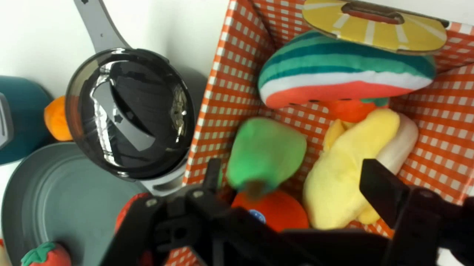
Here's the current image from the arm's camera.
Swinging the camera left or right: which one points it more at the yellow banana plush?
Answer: right
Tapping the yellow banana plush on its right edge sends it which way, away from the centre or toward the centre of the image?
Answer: toward the centre
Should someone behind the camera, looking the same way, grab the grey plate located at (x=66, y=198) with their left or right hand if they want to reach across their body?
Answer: right
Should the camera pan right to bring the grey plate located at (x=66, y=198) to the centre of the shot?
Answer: no
